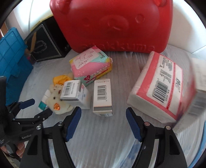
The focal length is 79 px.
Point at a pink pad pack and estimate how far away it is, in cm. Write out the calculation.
Location: (90, 67)
Opposite edges: (73, 76), (106, 55)
Apparent size = sqrt((106 - 73)^2 + (76 - 55)^2) = 39 px
Real size ≈ 7.6 cm
Depth = focal length * real size / apparent size = 79 * 7.6 / 39 = 15.4 cm
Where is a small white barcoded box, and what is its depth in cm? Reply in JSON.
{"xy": [102, 96], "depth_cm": 12.4}
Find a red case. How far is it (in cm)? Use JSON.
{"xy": [116, 23], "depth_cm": 11.2}
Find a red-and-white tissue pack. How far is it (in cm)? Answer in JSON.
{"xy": [160, 84], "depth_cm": 9.1}
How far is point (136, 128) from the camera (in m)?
0.07
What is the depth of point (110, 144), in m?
0.11
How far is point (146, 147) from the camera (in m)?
0.04
